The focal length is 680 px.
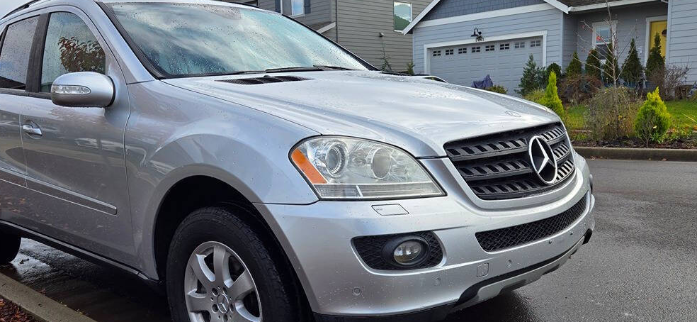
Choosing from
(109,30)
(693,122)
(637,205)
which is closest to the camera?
(109,30)

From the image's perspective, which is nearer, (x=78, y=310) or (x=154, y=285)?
(x=154, y=285)

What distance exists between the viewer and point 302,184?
2.41 metres

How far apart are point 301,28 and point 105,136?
1.82 metres

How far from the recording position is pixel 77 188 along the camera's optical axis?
3.49 meters

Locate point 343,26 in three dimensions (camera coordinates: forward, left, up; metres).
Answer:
(28.63, 0.21, 5.64)

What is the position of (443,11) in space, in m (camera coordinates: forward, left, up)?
(24.47, -3.37, 5.31)

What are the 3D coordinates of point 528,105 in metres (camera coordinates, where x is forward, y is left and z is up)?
(3.46, -0.90, 0.28)

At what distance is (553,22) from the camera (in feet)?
71.2

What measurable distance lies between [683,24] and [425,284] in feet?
61.3

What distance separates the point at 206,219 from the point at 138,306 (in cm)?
170

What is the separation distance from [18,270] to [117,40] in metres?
2.52

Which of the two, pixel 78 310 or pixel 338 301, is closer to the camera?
pixel 338 301

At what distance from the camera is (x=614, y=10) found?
20.6 metres

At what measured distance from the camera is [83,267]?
501cm

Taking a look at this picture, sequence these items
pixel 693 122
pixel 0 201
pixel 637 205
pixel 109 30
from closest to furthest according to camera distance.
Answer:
pixel 109 30
pixel 0 201
pixel 637 205
pixel 693 122

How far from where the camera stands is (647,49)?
20529 mm

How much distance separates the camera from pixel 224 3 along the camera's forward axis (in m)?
4.42

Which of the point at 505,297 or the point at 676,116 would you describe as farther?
the point at 676,116

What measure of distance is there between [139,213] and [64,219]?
88cm

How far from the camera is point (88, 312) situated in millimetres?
3982

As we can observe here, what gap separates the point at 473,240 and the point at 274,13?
108 inches

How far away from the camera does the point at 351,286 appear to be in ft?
7.78
